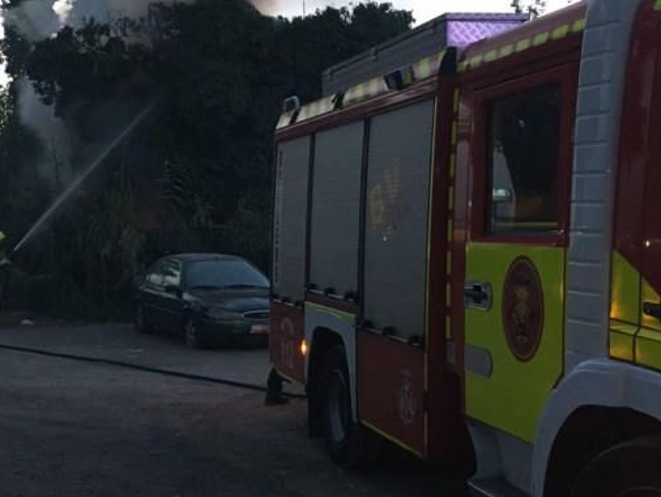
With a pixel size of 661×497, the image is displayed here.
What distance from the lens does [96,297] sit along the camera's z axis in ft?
66.6

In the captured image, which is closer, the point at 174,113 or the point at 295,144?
the point at 295,144

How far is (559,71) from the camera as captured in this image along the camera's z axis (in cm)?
445

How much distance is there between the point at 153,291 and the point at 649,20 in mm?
13359

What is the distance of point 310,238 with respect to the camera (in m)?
7.60

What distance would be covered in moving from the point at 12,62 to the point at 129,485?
26.1 meters

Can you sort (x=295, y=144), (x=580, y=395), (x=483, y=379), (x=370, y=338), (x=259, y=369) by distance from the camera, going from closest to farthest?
(x=580, y=395)
(x=483, y=379)
(x=370, y=338)
(x=295, y=144)
(x=259, y=369)

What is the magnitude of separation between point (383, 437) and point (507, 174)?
2.30 m

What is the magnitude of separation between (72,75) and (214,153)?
394 cm

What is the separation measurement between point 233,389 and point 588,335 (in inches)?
278

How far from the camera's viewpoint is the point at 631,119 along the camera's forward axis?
3.93 metres

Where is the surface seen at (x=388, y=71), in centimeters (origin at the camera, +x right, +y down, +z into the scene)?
(37, -113, 650)

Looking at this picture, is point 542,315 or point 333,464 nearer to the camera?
point 542,315

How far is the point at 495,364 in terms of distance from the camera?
4.85m

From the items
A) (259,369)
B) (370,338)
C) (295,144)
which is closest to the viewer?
(370,338)

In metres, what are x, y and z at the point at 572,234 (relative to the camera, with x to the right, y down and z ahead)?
(0.99, -0.06, 4.23)

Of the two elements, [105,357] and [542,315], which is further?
[105,357]

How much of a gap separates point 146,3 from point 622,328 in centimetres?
2137

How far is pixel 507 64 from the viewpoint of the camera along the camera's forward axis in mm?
4893

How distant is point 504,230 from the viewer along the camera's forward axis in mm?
4844

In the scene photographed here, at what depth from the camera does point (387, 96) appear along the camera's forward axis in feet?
20.3

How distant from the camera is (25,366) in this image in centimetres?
1231

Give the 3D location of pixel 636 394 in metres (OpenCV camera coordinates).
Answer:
(1.12, 0.53, 3.79)
